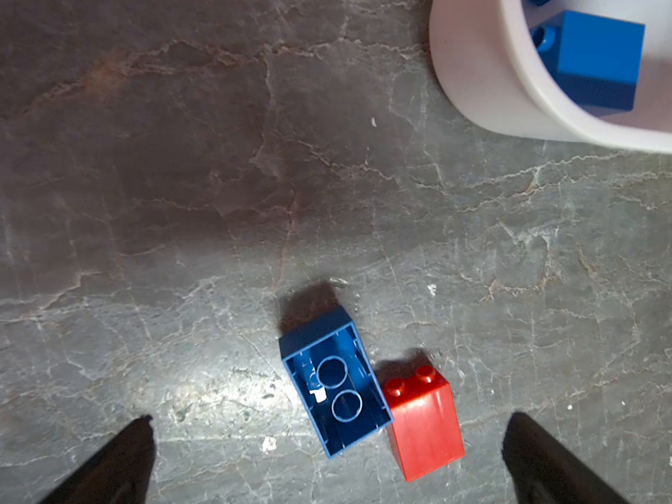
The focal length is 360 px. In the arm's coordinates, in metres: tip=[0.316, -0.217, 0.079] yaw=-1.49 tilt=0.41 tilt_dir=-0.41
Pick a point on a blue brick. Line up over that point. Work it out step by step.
Blue brick: at (324, 356)
Going straight down, the gripper lands at: (300, 351)
Gap right in the picture ≈ 0.011 m
Gap up in the picture ≈ -0.003 m
Picture right, in the arm's axes = (cos(yaw), sin(yaw)) = (cos(-1.49), sin(-1.49)) = (0.081, -0.997)
Picture up, in the arm's axes = (-sin(yaw), cos(yaw)) = (0.997, 0.081)
Move = gap right · picture right + gap up · picture up = 0.011 · (0.081, -0.997) + (-0.003) · (0.997, 0.081) = (-0.002, -0.011) m
New position = tip + move = (0.316, -0.217) + (-0.002, -0.011) = (0.314, -0.228) m
Length of the move = √((-0.002)² + (-0.011)²) = 0.011 m
Lined up before the move (within 0.02 m)? 0.011 < 0.02, so yes
